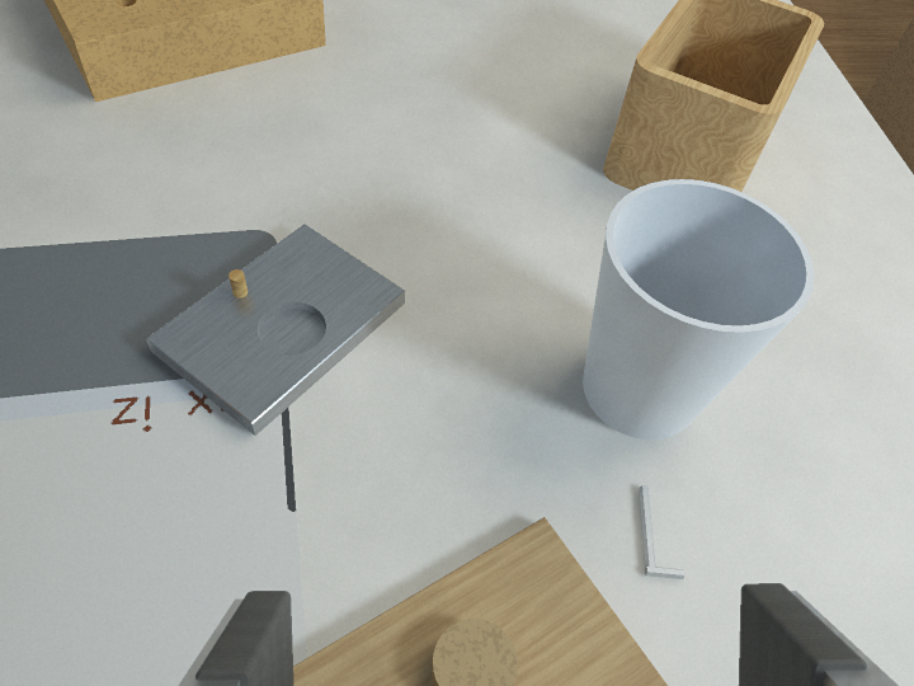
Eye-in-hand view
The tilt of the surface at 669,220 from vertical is 7°.
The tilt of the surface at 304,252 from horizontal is 0°.
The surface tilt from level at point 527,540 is 0°.
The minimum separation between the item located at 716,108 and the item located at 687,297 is 10 cm.
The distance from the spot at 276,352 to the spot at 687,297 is 21 cm.
